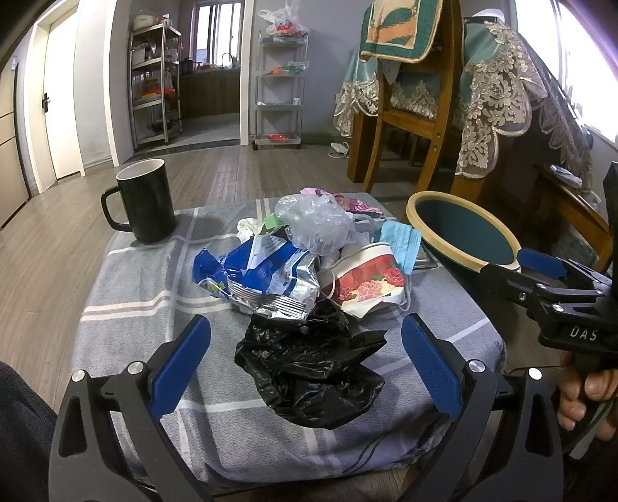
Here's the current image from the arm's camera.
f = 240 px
[request] The spot at (200, 82) to the black bag located at (309, 370), how far? Use a full sentence.
[reply] The actual distance between the spot at (200, 82) and the black bag located at (309, 370) is close to 3758 mm.
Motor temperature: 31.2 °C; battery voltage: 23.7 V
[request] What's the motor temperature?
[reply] The motor temperature is 31.2 °C.
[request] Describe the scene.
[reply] A gripper with blue pads reaches toward a pile of crumpled bags, wrappers and a face mask on a grey striped cloth. A dark mug and an open round bin stand nearby. Behind them are a wooden chair, a table with a lace-edged cloth, metal shelving racks and a doorway to another room.
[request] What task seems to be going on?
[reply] Someone seems to be using a hand-held gripper to clear a pile of trash, probably into the nearby bin.
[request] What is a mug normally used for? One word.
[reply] Drinking
